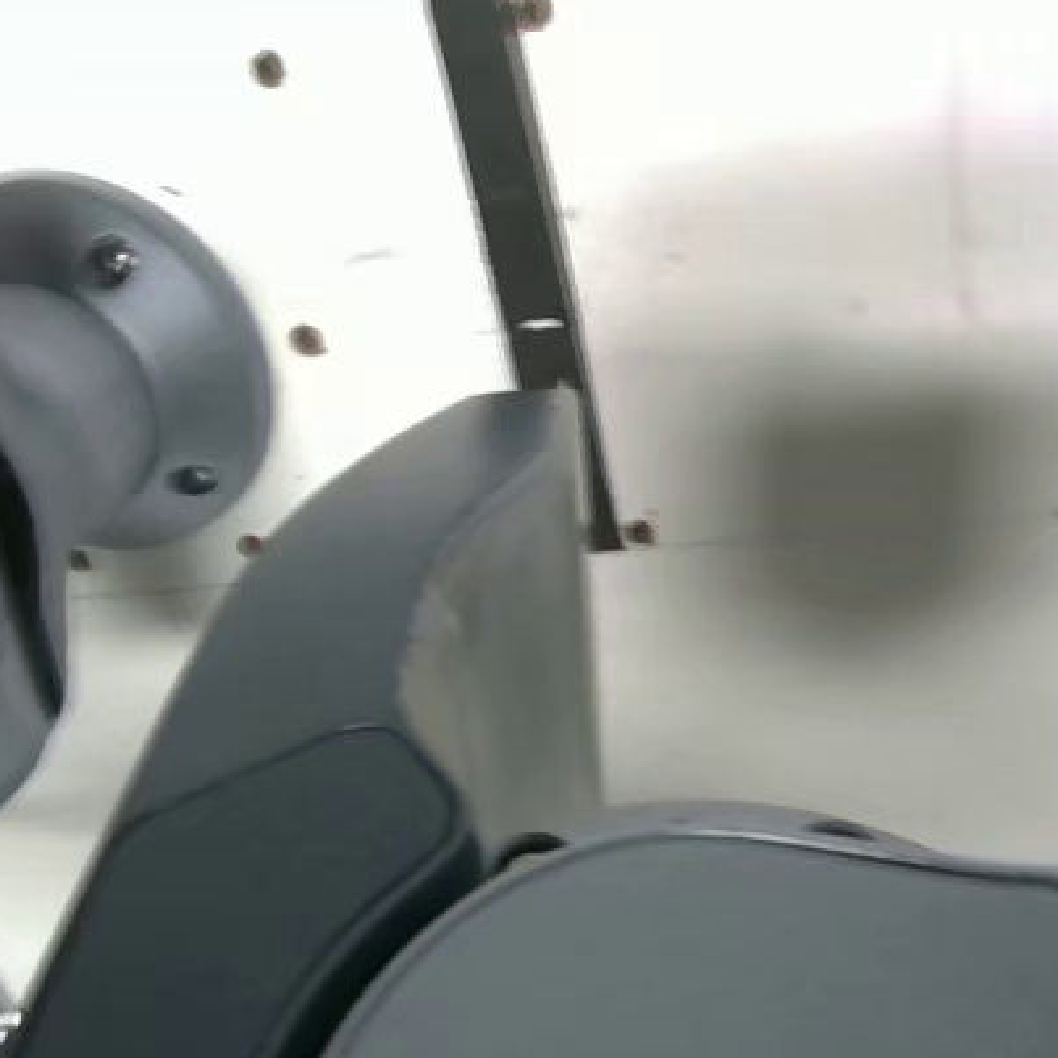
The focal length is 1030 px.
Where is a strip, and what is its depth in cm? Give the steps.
Position in the image: (518, 234)
Edge pixels: (491, 273), (565, 257)
Apparent size = √((565 - 491)² + (273 - 257)²) = 76 px
Real size ≈ 1.9 cm
Depth = focal length · real size / apparent size = 1030 · 1.9 / 76 = 25.8 cm
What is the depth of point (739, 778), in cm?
32.4
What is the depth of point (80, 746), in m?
0.35
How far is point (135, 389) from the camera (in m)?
0.25
